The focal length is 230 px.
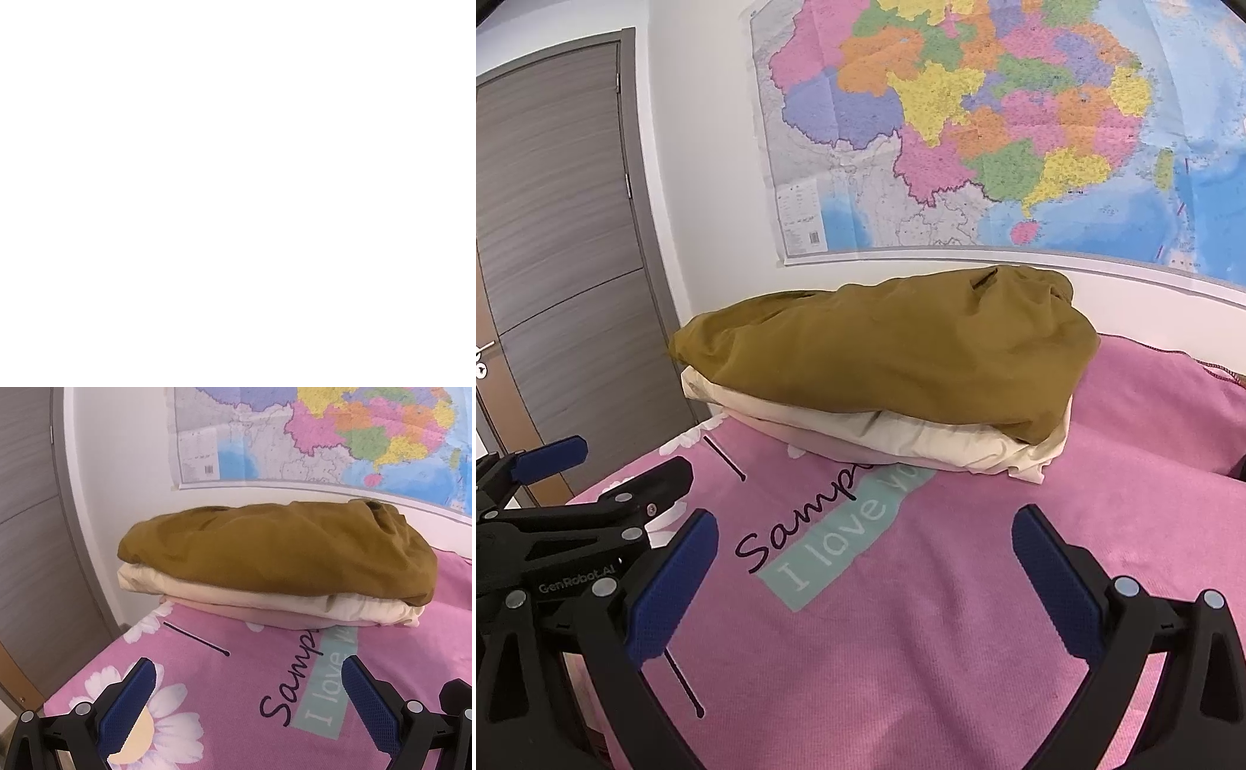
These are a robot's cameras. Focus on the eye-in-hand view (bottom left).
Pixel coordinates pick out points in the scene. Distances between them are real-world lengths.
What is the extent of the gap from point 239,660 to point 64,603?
46.40 inches

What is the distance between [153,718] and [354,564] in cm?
27.3

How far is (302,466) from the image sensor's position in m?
0.44

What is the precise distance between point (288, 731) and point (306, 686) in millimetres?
57

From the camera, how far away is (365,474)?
371 millimetres

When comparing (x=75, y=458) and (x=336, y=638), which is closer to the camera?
(x=336, y=638)

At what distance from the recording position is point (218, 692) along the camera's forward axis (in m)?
0.22

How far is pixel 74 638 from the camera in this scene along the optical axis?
1.07 m

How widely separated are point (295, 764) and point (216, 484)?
1.947ft

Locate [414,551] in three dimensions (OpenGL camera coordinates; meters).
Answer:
(0.246, 0.044, -0.253)

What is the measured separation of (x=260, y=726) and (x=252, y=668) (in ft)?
0.24

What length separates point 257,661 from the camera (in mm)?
257

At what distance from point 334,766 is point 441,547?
44.9 cm

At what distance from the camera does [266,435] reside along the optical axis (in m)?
0.43

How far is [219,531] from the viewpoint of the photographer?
314mm

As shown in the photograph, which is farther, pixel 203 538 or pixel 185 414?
pixel 185 414

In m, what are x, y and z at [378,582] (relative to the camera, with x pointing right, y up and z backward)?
(0.160, -0.001, -0.227)

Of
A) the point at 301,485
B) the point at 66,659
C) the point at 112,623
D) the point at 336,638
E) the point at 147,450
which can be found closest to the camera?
the point at 336,638

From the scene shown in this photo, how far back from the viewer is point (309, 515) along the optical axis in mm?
311

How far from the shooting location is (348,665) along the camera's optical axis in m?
0.10

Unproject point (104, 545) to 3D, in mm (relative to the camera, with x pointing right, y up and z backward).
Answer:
(-689, 183, -1066)

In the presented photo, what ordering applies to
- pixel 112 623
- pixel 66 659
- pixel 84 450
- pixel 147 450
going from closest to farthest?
pixel 147 450 < pixel 84 450 < pixel 66 659 < pixel 112 623

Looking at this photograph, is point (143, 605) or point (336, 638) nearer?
point (336, 638)
